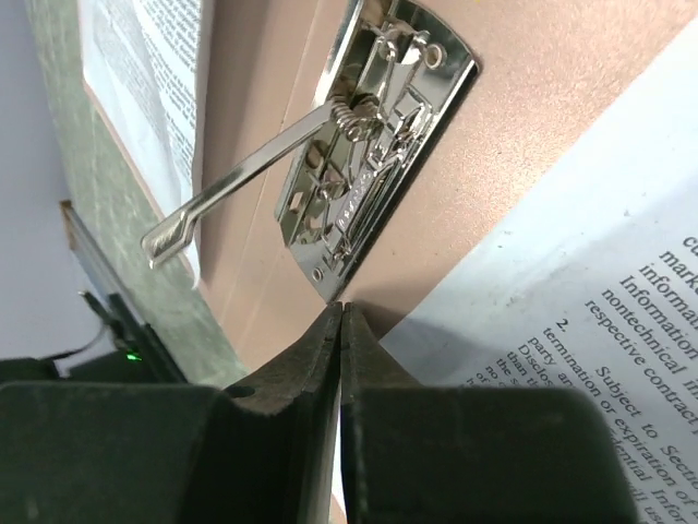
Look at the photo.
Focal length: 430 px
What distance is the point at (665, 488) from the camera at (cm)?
~8.7cm
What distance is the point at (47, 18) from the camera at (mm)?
~369mm
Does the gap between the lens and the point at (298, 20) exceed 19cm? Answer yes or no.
no
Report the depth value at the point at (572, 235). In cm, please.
~8.7cm
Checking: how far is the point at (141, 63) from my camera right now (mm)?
~234mm
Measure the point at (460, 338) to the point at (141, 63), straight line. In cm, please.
~22.9cm
